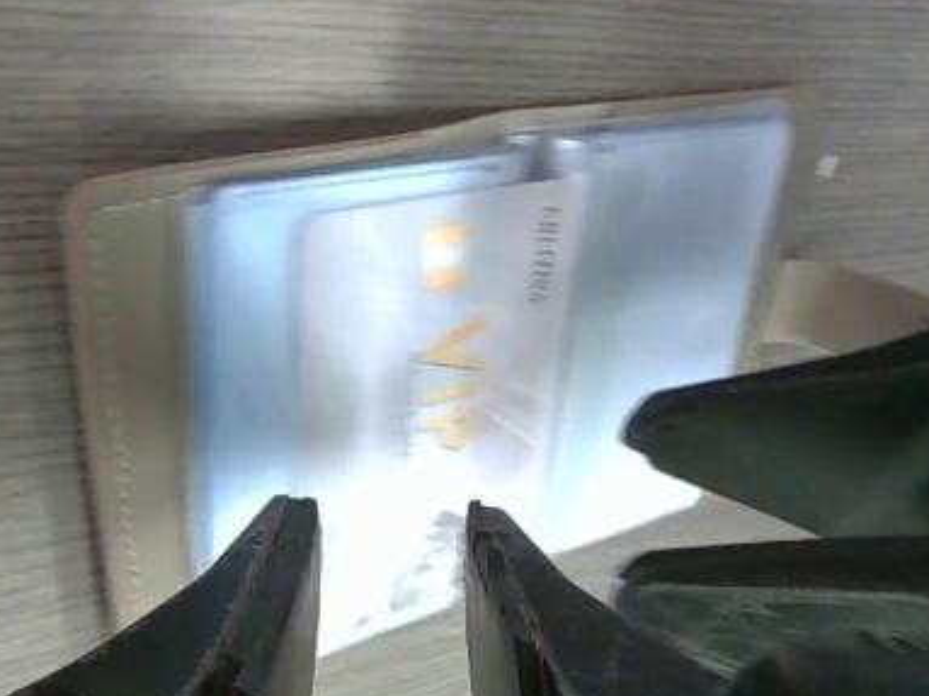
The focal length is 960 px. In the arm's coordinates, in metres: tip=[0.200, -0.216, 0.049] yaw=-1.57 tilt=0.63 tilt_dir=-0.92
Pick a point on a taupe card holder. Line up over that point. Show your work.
Taupe card holder: at (129, 425)
Going straight down, the gripper lands at: (335, 464)
Gap right in the picture ≈ -0.032 m
Gap up in the picture ≈ 0.015 m
Picture right, in the arm's axes = (cos(yaw), sin(yaw)) = (cos(-1.57), sin(-1.57)) = (0.001, -1.000)
Picture up, in the arm's axes = (-sin(yaw), cos(yaw)) = (1.000, 0.001)
Move = gap right · picture right + gap up · picture up = -0.032 · (0.001, -1.000) + 0.015 · (1.000, 0.001) = (0.015, 0.032) m
Goal = tip + move = (0.200, -0.216) + (0.015, 0.032) = (0.215, -0.184) m
Distance to move = √(0.015² + 0.032²) = 0.035 m
Already lined up (within 0.02 m)? 0.035 ≥ 0.02, so no
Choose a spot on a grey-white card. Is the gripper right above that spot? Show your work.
Grey-white card: at (432, 335)
Going straight down, the gripper lands at: (335, 464)
Gap right in the picture ≈ 0.019 m
Gap up in the picture ≈ 0.020 m
Picture right, in the arm's axes = (cos(yaw), sin(yaw)) = (cos(-1.57), sin(-1.57)) = (0.001, -1.000)
Picture up, in the arm's axes = (-sin(yaw), cos(yaw)) = (1.000, 0.001)
Move = gap right · picture right + gap up · picture up = 0.019 · (0.001, -1.000) + 0.020 · (1.000, 0.001) = (0.020, -0.019) m
Goal = tip + move = (0.200, -0.216) + (0.020, -0.019) = (0.220, -0.235) m
Distance to move = √(0.020² + (-0.019)²) = 0.028 m
Lined up (within 0.02 m)? 0.028 ≥ 0.02, so no
